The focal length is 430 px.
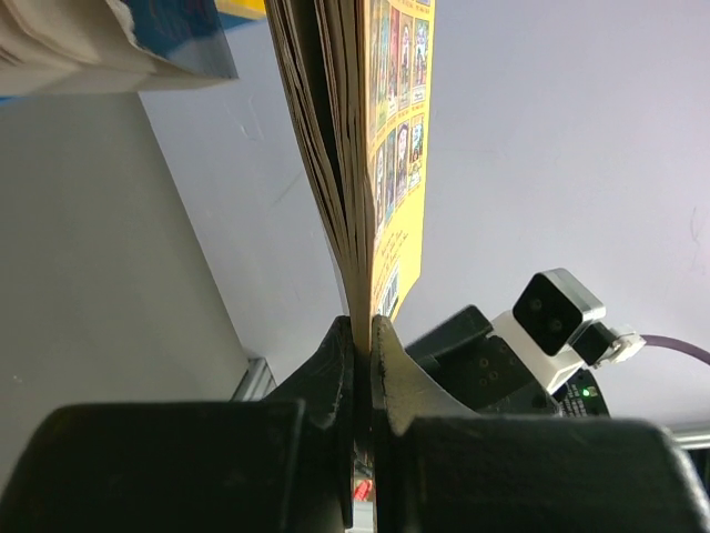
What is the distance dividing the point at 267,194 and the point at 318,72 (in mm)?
607

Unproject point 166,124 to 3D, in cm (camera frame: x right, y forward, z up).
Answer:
(-28.6, 63.5, 21.0)

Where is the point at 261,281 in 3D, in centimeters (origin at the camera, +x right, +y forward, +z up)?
(-16.9, 73.9, -2.4)

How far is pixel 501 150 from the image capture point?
0.61 metres

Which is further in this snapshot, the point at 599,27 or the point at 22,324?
the point at 599,27

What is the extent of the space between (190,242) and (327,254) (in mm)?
213

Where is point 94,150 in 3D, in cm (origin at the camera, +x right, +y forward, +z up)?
(-30.5, 49.2, 13.4)

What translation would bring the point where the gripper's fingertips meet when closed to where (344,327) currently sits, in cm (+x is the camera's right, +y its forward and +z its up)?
(-0.6, -2.1, 0.2)

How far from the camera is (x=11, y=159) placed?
1.276 ft

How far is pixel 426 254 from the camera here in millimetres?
693

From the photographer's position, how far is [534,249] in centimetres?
67.1

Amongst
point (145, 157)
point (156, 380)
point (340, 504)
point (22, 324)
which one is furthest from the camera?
point (145, 157)

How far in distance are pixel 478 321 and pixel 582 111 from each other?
1.480 ft

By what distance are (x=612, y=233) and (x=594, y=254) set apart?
41 mm

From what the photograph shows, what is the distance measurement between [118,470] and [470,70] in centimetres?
63.3

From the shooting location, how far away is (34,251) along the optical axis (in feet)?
1.30

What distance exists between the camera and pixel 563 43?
1.811 ft

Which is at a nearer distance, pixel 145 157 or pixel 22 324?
pixel 22 324

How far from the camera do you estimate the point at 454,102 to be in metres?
0.59

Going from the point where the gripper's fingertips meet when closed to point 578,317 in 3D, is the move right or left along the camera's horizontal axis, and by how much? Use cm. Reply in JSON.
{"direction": "right", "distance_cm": 12.7}

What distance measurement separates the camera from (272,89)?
23.83 inches

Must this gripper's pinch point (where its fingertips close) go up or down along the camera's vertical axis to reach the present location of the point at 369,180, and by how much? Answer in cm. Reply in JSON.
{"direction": "up", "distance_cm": 3.8}

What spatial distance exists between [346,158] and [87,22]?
58mm

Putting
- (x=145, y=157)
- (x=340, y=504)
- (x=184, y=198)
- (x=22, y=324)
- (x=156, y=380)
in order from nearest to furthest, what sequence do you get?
(x=340, y=504) → (x=22, y=324) → (x=156, y=380) → (x=145, y=157) → (x=184, y=198)

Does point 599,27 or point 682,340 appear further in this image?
point 682,340

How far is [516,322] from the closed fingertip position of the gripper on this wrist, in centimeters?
17.8

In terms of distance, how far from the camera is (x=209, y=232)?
27.70 inches
